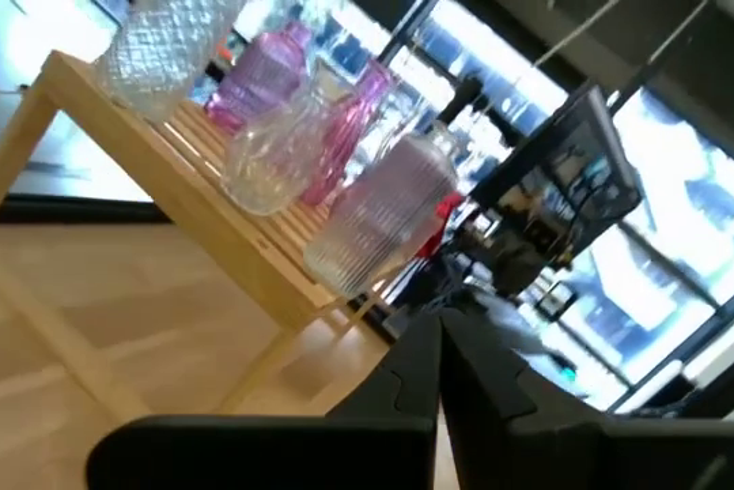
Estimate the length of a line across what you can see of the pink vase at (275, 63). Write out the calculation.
True size ~ 13.3 cm
Edges: (224, 129), (305, 26)
Size in the image = sqrt((305 - 224)**2 + (129 - 26)**2) = 131 px
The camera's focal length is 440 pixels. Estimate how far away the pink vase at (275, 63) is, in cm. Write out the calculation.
Distance = focal length * true size / size in the image = 440 * 13.3 / 131 = 44.7 cm
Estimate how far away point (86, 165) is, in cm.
220.7
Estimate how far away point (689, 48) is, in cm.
312.6
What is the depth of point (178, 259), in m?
0.521
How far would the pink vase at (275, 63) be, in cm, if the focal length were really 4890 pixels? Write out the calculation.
Distance = focal length * true size / size in the image = 4890 * 13.3 / 131 = 496.5 cm
